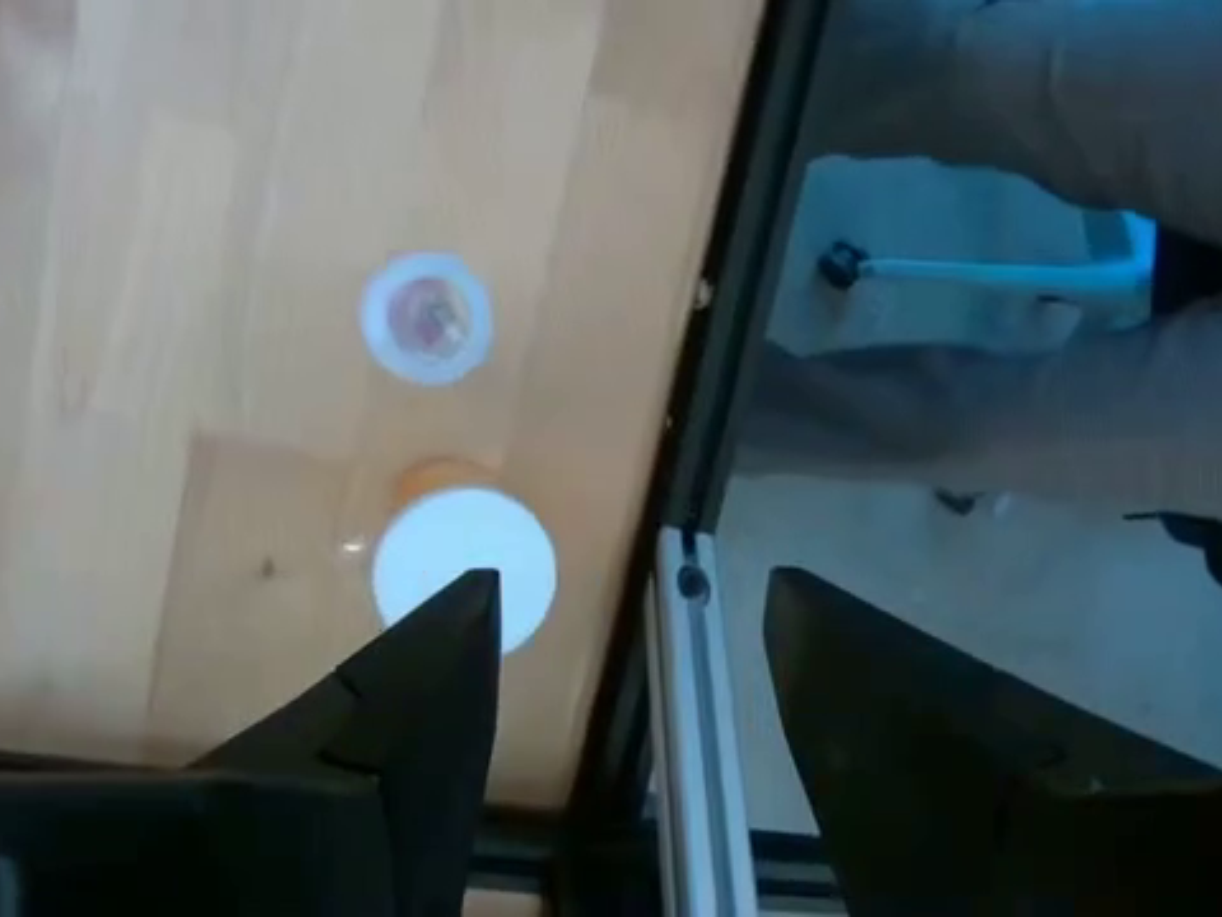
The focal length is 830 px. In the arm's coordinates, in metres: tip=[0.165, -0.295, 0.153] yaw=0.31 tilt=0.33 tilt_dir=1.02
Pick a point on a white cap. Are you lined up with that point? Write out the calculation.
White cap: pixel (462, 531)
Where the gripper would land: (500, 494)
Gap right in the picture ≈ -0.009 m
Gap up in the picture ≈ -0.009 m
Picture right, in the arm's axes = (cos(yaw), sin(yaw)) = (cos(0.31), sin(0.31)) = (0.952, 0.305)
Picture up, in the arm's axes = (-sin(yaw), cos(yaw)) = (-0.305, 0.952)
Move = gap right · picture right + gap up · picture up = -0.009 · (0.952, 0.305) + (-0.009) · (-0.305, 0.952) = (-0.006, -0.011) m
New position = tip + move = (0.165, -0.295) + (-0.006, -0.011) = (0.159, -0.306) m
Length of the move = √((-0.006)² + (-0.011)²) = 0.013 m
Lined up (within 0.02 m)? 0.013 < 0.02, so yes
